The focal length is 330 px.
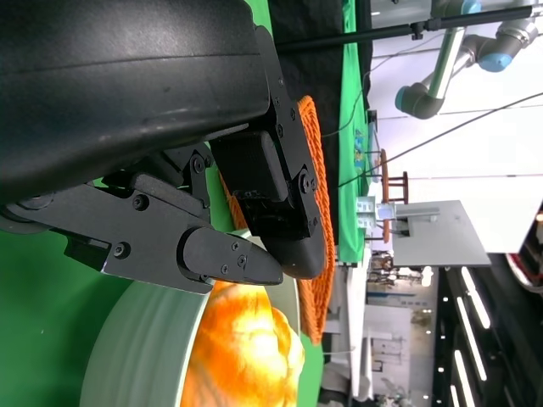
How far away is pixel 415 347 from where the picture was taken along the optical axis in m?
5.973

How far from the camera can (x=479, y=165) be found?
2028mm

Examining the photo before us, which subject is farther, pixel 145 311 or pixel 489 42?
pixel 489 42

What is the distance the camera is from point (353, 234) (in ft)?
3.463

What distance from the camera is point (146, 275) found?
0.087 m

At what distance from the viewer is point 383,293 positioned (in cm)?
639.8

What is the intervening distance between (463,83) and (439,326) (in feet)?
17.425

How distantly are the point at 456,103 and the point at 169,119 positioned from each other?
2.264 metres

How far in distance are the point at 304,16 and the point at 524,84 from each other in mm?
1641

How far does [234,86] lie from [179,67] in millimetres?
17

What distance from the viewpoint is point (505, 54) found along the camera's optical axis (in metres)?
1.438

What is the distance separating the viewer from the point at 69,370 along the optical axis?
18.6 cm

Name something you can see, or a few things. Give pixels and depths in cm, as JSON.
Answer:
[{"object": "roll", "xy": [242, 356], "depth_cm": 18.2}]

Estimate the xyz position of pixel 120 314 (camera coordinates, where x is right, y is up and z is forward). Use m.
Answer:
(-0.082, -0.057, 0.171)

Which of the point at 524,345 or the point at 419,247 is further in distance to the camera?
the point at 524,345

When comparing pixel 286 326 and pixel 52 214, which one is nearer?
pixel 52 214

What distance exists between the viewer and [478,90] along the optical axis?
6.184 ft

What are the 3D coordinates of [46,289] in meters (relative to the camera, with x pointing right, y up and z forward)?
(-0.124, -0.046, 0.175)
